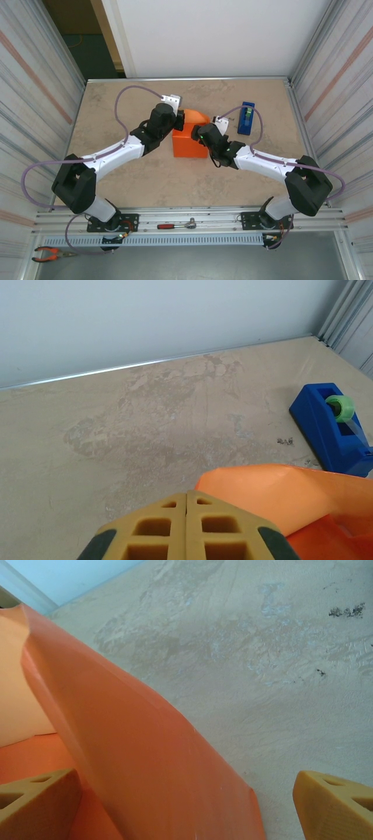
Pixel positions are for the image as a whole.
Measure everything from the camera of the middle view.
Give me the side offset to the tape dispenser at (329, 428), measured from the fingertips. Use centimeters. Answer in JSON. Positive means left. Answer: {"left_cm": -21.8}
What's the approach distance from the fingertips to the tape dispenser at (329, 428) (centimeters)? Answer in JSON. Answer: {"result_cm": 23.2}
